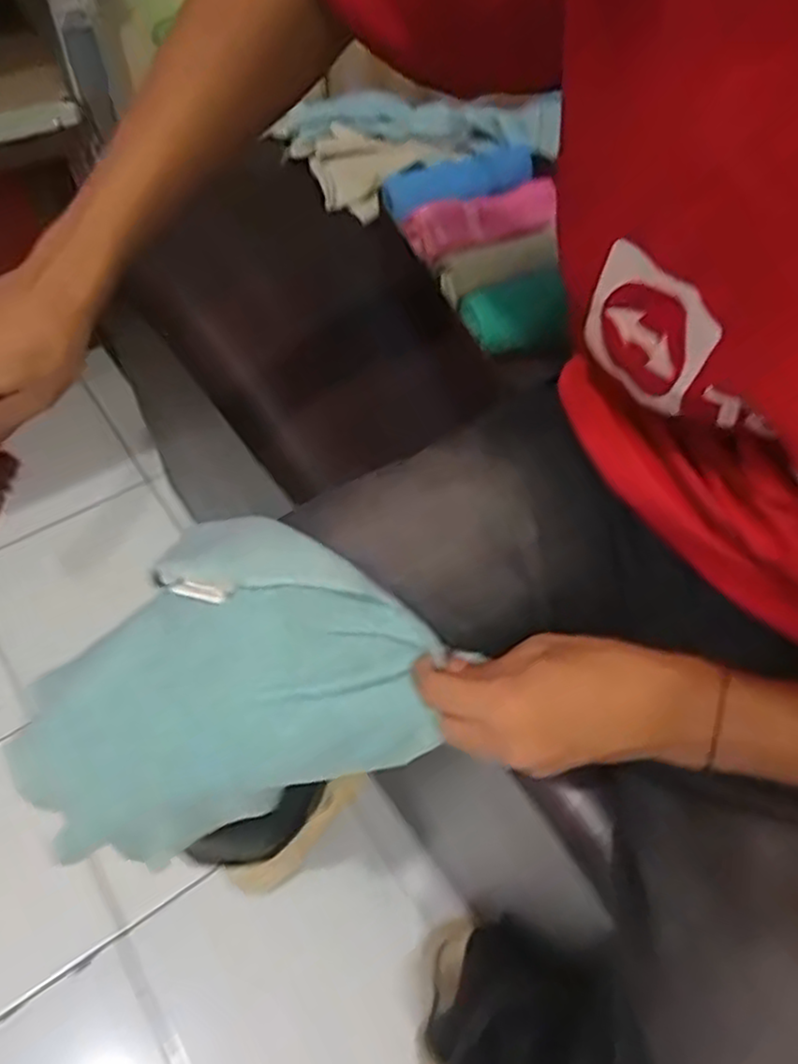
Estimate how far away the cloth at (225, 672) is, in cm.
39.9
